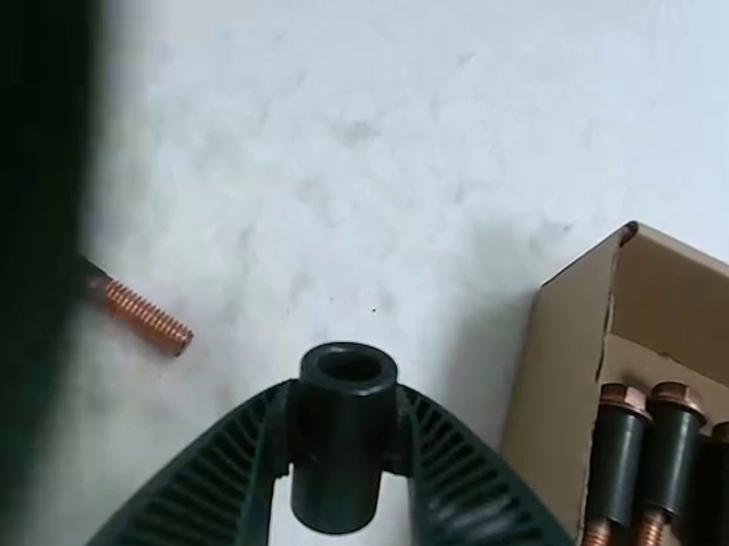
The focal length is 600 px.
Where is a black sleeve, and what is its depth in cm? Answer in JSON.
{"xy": [341, 433], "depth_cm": 12.1}
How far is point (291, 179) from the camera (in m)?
0.215
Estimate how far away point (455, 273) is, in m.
0.220
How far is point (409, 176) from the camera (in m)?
0.231
